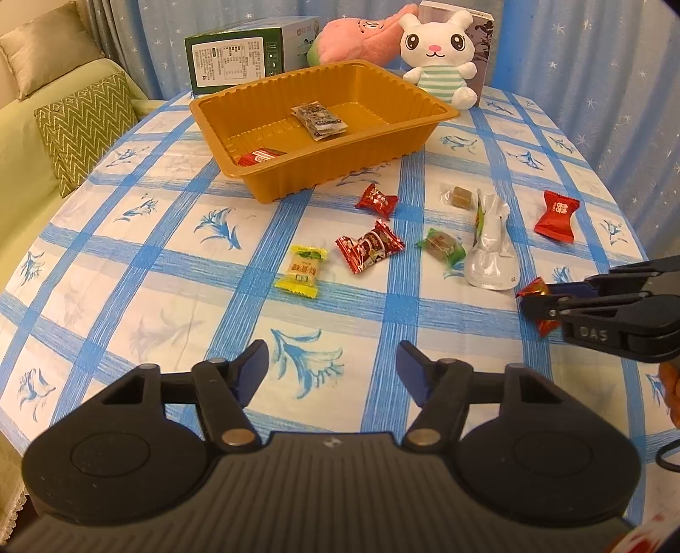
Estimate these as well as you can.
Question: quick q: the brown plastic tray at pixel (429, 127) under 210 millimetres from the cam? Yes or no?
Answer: No.

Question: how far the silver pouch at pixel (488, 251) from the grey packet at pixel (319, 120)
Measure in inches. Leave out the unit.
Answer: 10.2

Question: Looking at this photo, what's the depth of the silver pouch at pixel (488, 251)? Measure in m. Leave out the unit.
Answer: 0.252

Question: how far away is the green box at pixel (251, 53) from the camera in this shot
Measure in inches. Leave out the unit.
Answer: 18.0

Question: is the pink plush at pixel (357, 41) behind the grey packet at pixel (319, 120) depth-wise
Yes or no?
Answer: Yes.

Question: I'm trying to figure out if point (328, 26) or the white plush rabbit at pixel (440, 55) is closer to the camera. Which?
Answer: white plush rabbit at pixel (440, 55)

